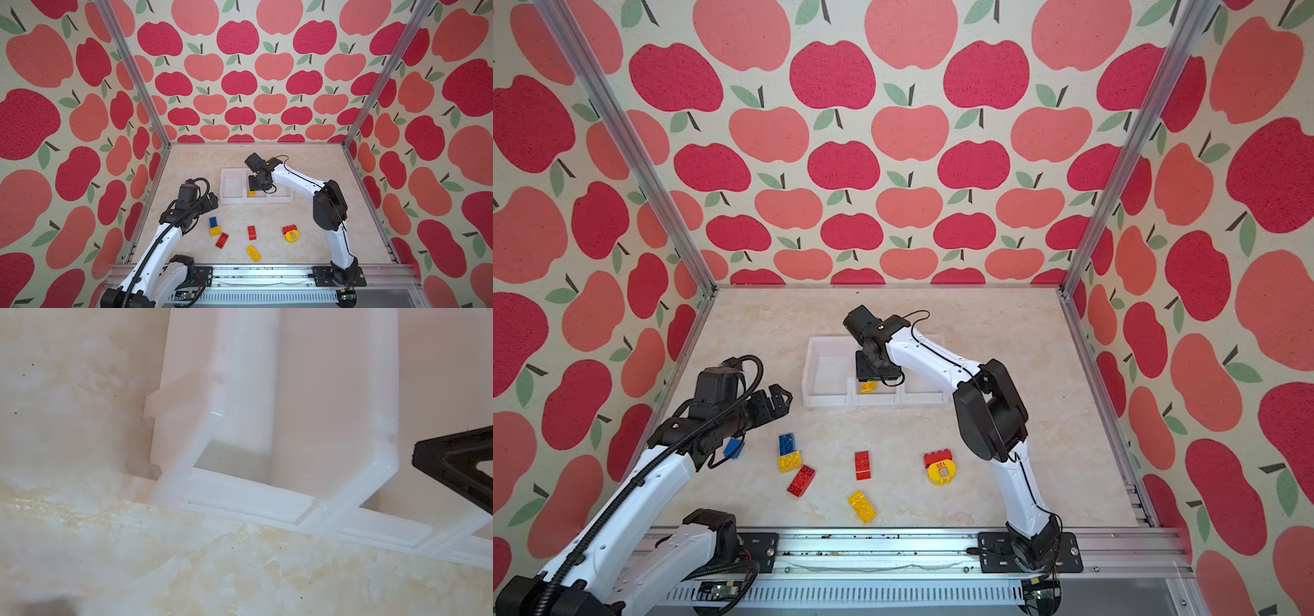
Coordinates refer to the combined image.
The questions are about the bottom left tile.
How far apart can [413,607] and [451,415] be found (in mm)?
159

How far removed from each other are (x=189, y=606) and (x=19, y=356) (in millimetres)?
179

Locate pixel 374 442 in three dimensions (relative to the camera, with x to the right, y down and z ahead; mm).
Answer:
(68, -12, 241)

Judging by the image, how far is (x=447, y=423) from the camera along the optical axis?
0.34 metres

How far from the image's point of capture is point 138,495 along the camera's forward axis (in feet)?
0.74

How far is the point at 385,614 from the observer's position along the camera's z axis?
1.195 feet

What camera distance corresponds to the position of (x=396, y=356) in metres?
0.26

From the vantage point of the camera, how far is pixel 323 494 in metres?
0.26

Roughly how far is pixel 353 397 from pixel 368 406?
1.2 centimetres

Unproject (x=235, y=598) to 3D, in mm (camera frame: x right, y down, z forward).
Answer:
(-11, 86, 267)

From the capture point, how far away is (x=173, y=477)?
0.19 meters

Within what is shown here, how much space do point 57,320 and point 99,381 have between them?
0.04 meters

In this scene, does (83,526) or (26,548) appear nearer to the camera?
(26,548)

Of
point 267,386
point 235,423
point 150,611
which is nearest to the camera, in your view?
point 150,611

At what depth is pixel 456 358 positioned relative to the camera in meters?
0.34

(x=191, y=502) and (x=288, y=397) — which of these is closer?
(x=191, y=502)

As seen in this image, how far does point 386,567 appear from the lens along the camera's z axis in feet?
1.22
